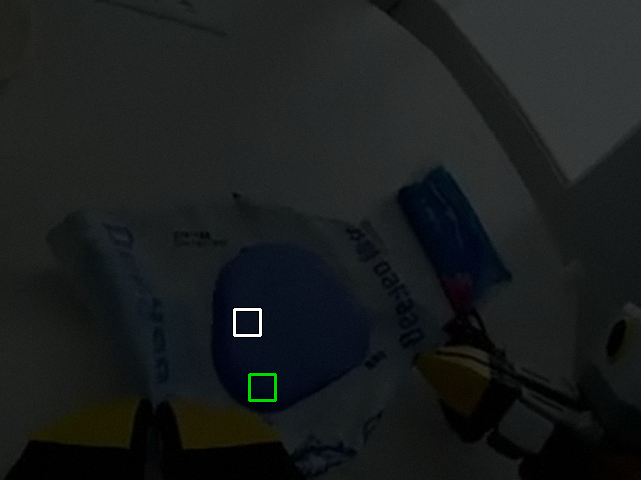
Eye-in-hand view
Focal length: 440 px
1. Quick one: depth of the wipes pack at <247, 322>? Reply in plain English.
Roughly 16.0 cm from the viewpoint.
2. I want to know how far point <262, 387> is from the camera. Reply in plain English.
Looks like 16.1 cm.
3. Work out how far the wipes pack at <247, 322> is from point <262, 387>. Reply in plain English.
I'd say 2.6 cm.
